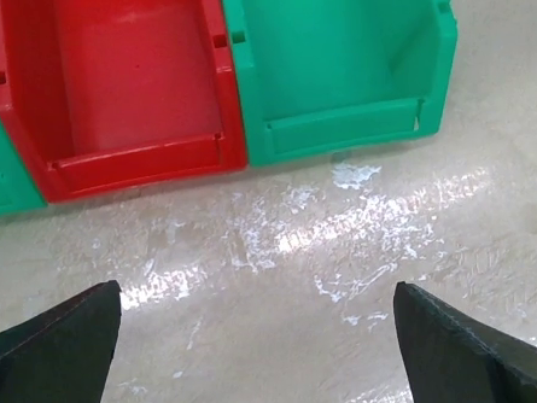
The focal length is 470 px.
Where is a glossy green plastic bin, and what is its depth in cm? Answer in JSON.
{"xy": [342, 23], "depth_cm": 32.8}
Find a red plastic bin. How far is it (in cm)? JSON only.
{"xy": [114, 77], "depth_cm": 31.4}
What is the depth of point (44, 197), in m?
0.264
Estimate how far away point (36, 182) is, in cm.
25.1
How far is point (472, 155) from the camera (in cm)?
32.1
